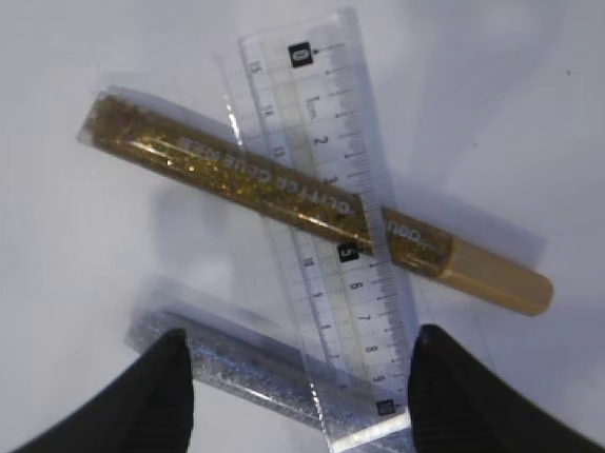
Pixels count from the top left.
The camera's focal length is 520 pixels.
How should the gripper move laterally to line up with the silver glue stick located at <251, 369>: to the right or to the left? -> left
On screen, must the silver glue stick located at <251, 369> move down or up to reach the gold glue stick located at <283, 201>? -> up
